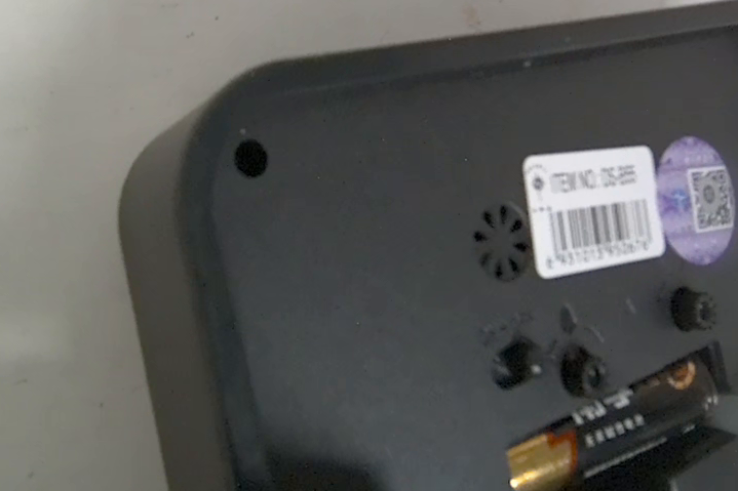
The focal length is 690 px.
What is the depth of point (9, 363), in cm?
10.8
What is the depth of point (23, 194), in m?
0.11
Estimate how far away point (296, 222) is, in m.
0.10
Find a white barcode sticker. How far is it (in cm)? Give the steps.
Location: (591, 191)
Edges: (585, 151), (602, 267)
Size in the image = sqrt((602 - 585)^2 + (267 - 151)^2) = 117 px
Actual size ≈ 1.9 cm
Depth = focal length * actual size / size in the image = 690 * 1.9 / 117 = 11.2 cm
